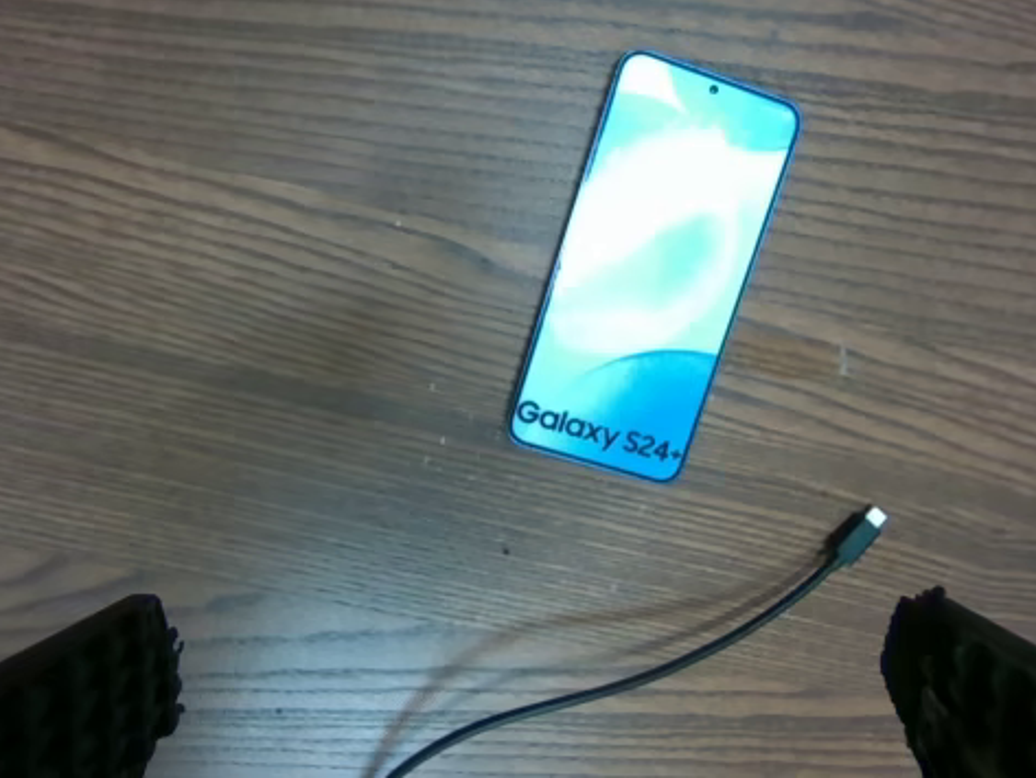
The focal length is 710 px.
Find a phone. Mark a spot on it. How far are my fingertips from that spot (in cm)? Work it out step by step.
Where the fingertips would meet: pixel (509, 636), depth ~ 9.5 cm
Phone: pixel (697, 132), depth ~ 27.0 cm
Ahead = object depth - fingertip depth = 27.0 - 9.5 = 17.5 cm
Right of the fingertips ~ 7.0 cm
Down from the fingertips ~ -13.0 cm
Total distance = sqrt(ahead**2 + right**2 + down**2) = sqrt(17.5**2 + 7.0**2 + (-13.0)**2) = 22.9 cm
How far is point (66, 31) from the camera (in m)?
0.26
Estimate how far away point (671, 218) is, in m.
0.28
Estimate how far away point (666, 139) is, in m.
0.27
